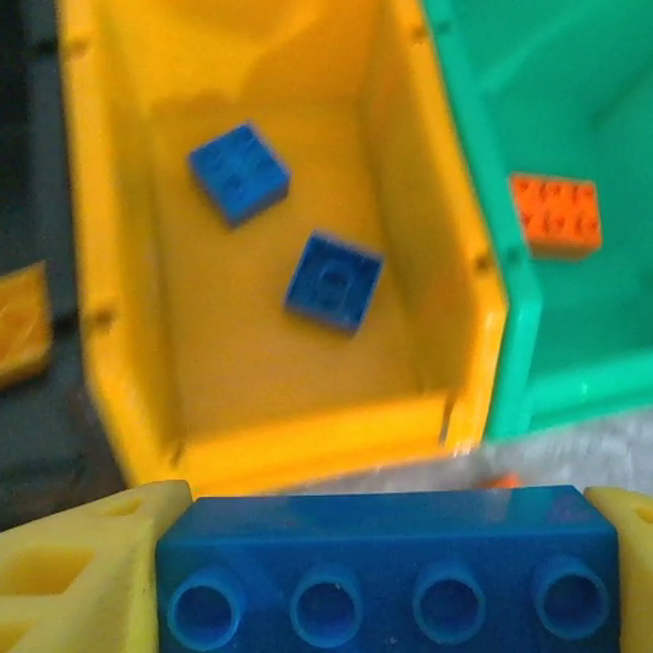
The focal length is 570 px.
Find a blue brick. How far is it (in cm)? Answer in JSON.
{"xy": [499, 569], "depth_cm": 7.3}
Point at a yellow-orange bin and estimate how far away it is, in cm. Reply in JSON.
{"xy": [230, 393], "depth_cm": 22.7}
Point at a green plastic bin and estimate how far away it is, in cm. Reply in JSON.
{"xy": [585, 71], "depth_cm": 27.4}
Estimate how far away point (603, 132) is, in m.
0.287
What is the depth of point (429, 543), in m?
0.072
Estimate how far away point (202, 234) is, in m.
0.243
